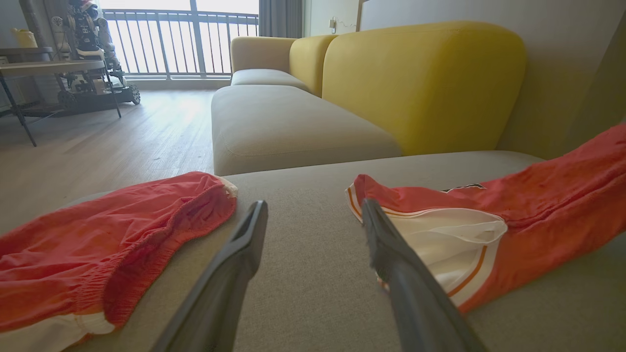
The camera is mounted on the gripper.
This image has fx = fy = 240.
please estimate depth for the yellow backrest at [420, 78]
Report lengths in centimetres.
71
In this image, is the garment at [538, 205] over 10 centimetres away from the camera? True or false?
true
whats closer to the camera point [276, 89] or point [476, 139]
point [476, 139]
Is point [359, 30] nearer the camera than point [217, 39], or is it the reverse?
point [359, 30]
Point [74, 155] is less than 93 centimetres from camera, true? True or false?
false
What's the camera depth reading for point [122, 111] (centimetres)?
219
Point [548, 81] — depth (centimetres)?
63
